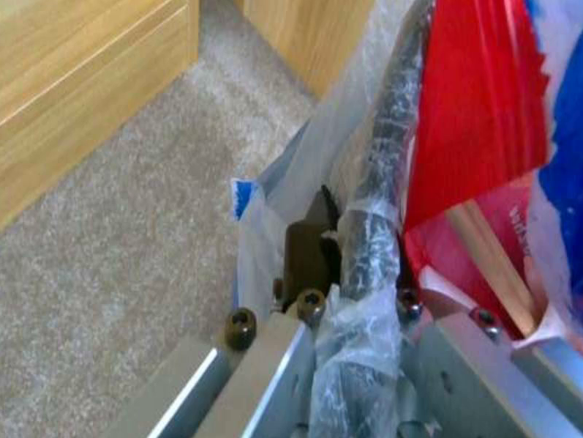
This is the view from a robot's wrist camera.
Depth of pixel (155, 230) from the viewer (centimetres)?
Approx. 37.6 centimetres.
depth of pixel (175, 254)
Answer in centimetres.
Approx. 37.4 centimetres.
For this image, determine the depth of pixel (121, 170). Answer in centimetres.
Approx. 38.5 centimetres.
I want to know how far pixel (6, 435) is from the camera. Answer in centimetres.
Approx. 29.5 centimetres.
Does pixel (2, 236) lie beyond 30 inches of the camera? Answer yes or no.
No.
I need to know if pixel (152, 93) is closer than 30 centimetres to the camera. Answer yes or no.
No.
